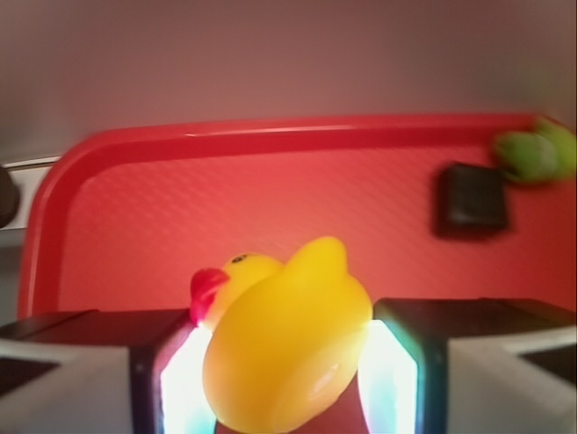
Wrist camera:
> Compute the depth of the spot at (340, 145) in camera coordinates. (in millimetres)
Approx. 217 mm.
> The spot at (513, 158) is how far from the camera in millimetres?
Approx. 204 mm.
> How far is the spot at (376, 268) from me, looking through this camera in millimetres?
Approx. 197 mm.
> distance from camera to the spot at (567, 136) in millimetres?
Approx. 196 mm.
